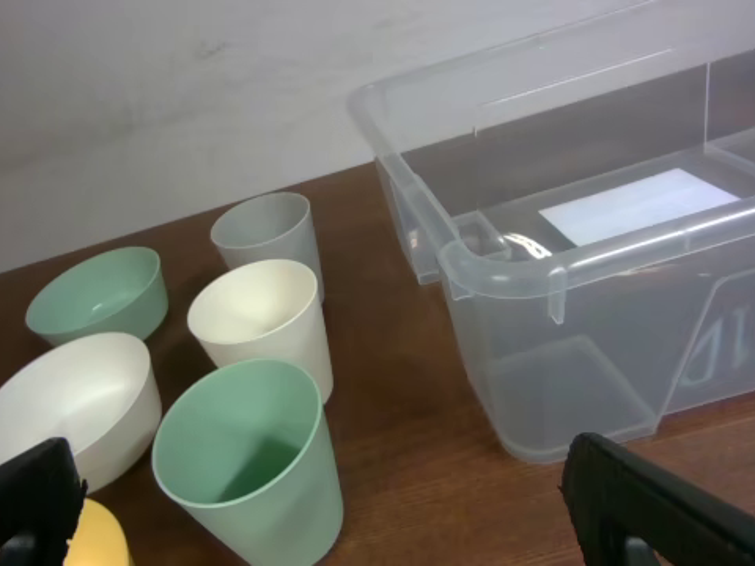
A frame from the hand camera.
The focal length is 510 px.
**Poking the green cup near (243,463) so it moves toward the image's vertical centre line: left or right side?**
left

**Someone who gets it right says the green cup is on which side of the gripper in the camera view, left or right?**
left

